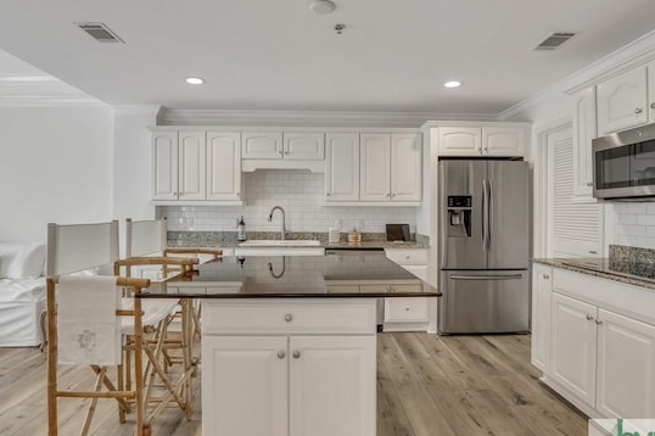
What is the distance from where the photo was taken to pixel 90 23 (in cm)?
247

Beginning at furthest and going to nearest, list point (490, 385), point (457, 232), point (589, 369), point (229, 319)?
point (457, 232)
point (490, 385)
point (589, 369)
point (229, 319)

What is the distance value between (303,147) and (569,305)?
297 centimetres

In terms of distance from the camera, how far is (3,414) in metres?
2.47

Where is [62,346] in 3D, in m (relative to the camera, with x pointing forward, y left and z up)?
(1.77, 1.17, -0.57)

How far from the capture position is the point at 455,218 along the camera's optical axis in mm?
4135

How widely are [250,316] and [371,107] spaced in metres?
3.38

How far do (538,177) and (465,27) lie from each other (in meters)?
2.27

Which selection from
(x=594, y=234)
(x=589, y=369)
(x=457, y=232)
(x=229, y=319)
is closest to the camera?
(x=229, y=319)

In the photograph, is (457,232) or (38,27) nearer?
(38,27)

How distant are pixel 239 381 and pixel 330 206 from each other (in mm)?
3222

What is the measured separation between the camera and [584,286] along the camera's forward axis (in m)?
2.41

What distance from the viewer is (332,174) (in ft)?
14.9

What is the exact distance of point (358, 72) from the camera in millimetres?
3353

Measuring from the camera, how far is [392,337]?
4049mm

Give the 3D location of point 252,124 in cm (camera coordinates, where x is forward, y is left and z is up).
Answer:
(479, 90, 112)

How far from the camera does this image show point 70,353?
176 cm

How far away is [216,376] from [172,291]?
1.43 ft

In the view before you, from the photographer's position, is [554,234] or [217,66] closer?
[217,66]

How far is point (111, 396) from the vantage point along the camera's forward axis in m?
1.82

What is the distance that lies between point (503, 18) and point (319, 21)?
1.11 meters

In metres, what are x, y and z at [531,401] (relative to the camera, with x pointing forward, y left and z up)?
(2.67, -1.34, -1.21)

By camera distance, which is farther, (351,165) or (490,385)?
(351,165)
